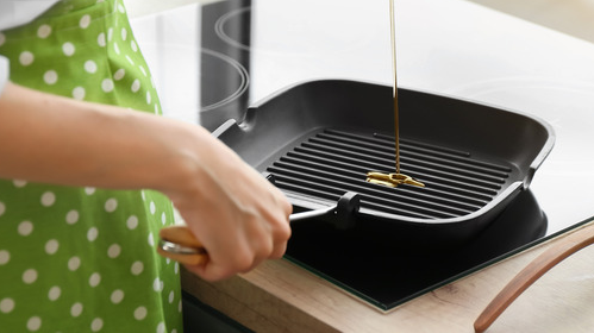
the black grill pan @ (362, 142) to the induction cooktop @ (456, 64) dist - 0.25 m
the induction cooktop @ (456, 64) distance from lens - 1.56 m
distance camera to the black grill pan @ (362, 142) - 1.34 m
